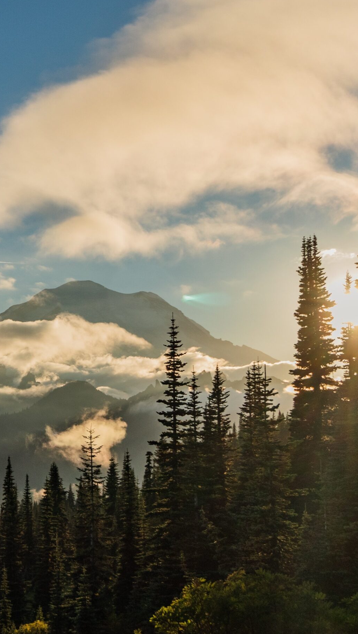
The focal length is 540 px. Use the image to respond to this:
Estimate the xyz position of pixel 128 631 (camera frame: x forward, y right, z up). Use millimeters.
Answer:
(43996, -3945, -24542)

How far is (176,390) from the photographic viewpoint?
46.3 m

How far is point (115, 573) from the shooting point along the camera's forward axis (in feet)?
201

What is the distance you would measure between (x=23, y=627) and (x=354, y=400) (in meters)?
54.6

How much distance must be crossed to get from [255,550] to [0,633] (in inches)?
1863

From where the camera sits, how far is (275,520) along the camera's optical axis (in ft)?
110

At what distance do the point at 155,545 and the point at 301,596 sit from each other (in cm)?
2521

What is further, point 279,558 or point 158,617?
point 279,558

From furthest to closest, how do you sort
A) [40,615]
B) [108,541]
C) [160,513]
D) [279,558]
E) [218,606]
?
[40,615], [108,541], [160,513], [279,558], [218,606]

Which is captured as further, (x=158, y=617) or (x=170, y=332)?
(x=170, y=332)

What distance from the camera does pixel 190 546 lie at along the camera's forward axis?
41.3 meters

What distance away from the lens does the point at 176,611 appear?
21.0 m

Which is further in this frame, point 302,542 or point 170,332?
point 170,332

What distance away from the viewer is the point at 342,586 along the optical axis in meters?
27.8

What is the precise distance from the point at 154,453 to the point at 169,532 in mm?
12967

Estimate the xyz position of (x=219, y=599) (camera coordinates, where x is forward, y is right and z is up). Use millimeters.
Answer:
(20250, 1486, -10237)

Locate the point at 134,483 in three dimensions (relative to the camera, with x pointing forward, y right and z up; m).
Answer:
(69.84, -5.55, -21.01)

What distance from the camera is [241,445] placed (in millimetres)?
50824

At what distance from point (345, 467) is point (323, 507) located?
2.90 metres

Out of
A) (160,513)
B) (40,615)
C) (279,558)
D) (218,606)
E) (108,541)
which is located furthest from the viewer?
(40,615)

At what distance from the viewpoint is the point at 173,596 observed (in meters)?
40.8

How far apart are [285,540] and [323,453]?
514 inches

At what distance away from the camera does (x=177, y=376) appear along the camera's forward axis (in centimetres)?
4750
